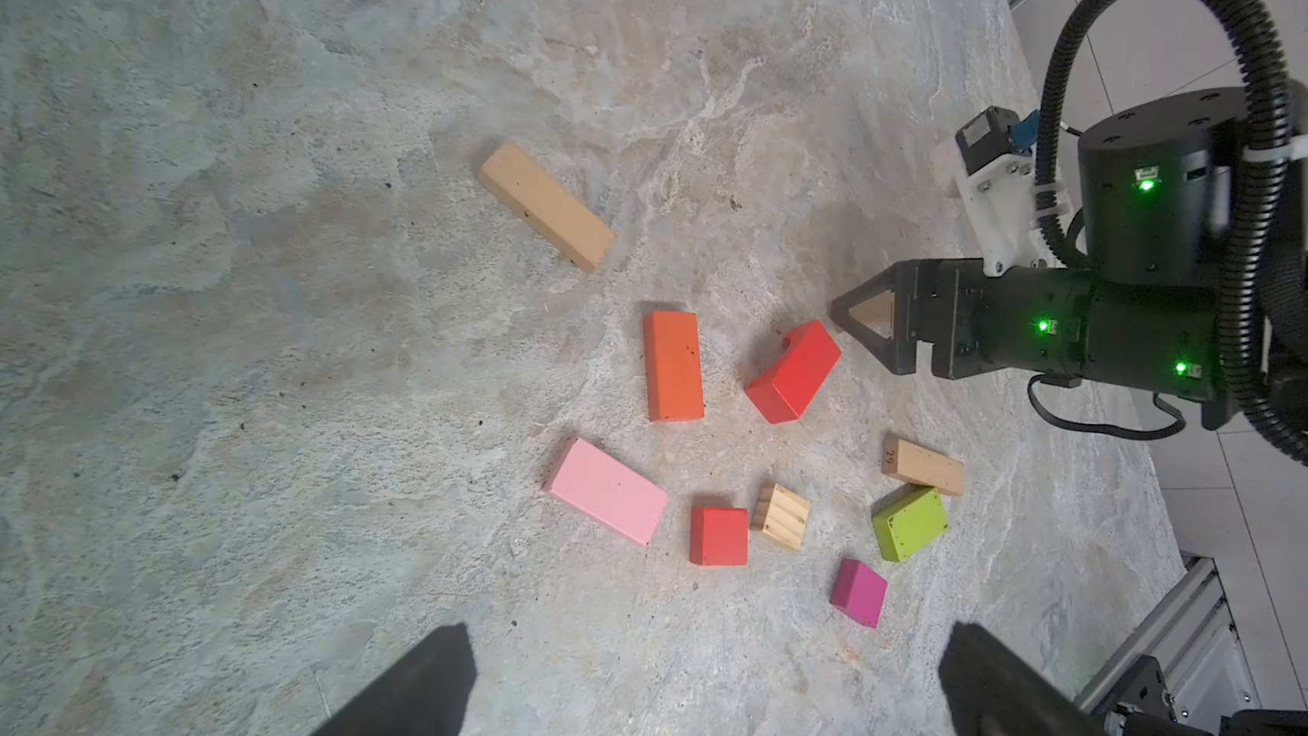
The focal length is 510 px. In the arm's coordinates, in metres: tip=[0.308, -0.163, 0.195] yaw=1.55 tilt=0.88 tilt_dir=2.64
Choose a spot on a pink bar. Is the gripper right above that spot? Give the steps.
Pink bar: at (593, 482)
Going straight down, the gripper lands at: (512, 574)
Gap right in the picture ≈ 0.032 m
Gap up in the picture ≈ 0.041 m
Picture right, in the arm's axes = (cos(yaw), sin(yaw)) = (cos(1.55), sin(1.55)) = (0.021, 1.000)
Picture up, in the arm's axes = (-sin(yaw), cos(yaw)) = (-1.000, 0.021)
Move = gap right * picture right + gap up * picture up = 0.032 * (0.021, 1.000) + 0.041 * (-1.000, 0.021) = (-0.040, 0.033) m
New position = tip + move = (0.308, -0.163) + (-0.040, 0.033) = (0.268, -0.130) m
Length of the move = sqrt((-0.040)^2 + 0.033^2) = 0.052 m
Lined up (within 0.02 m)? 0.052 >= 0.02, so no
